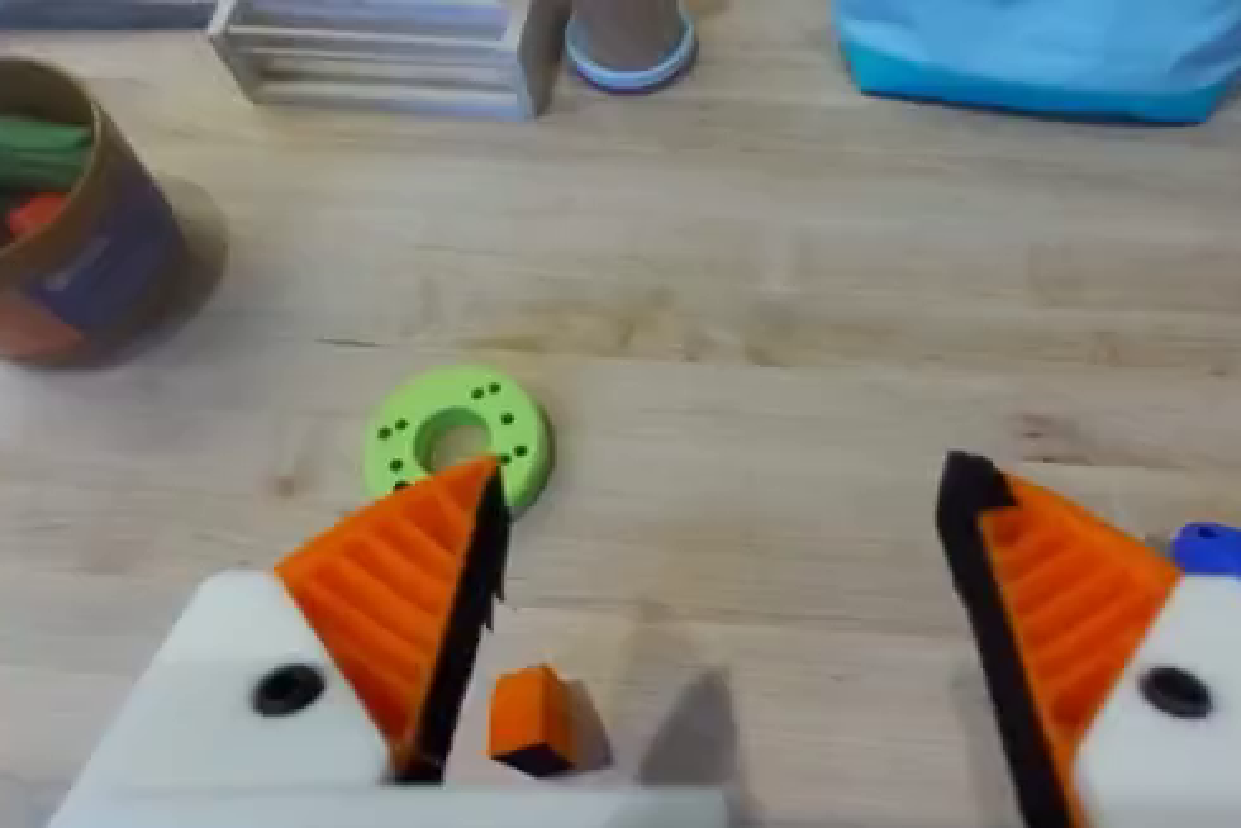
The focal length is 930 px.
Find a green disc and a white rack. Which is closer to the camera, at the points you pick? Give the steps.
Green disc: pixel (459, 396), depth ≈ 46.0 cm
White rack: pixel (403, 54), depth ≈ 54.9 cm
Compare the depths: 46.0 < 54.9
Closer: green disc
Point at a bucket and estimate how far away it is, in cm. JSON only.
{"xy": [54, 300], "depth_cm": 44.4}
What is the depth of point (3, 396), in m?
0.492
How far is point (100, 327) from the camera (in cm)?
47.4
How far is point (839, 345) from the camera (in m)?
0.487
